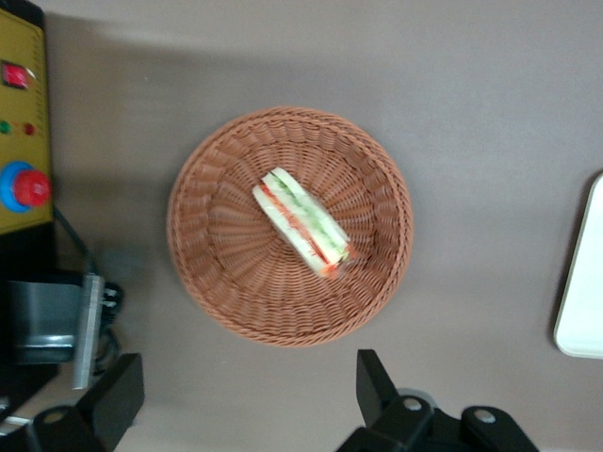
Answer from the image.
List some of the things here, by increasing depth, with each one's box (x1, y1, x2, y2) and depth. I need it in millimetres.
- wrapped sandwich: [253, 168, 353, 278]; 373 mm
- yellow control box: [0, 9, 52, 235]; 410 mm
- brown wicker basket: [168, 107, 413, 347]; 488 mm

